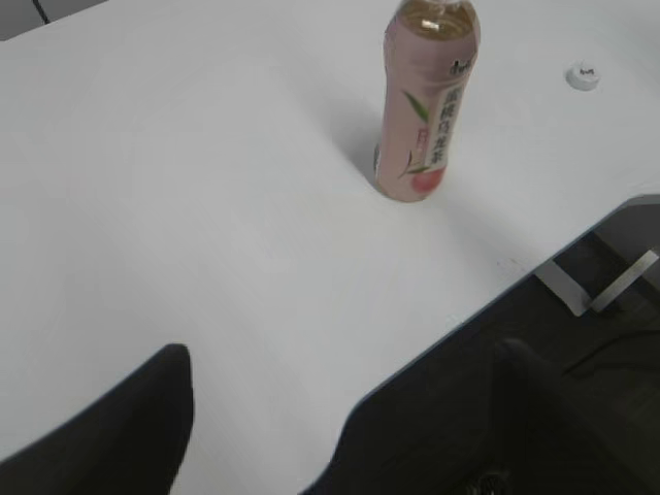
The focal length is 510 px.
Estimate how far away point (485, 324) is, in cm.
110.1
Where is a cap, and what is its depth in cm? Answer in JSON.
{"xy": [583, 77], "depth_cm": 47.5}
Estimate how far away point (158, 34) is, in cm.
54.4
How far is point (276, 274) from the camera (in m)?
0.384
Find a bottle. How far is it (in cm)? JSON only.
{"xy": [425, 103], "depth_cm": 32.5}
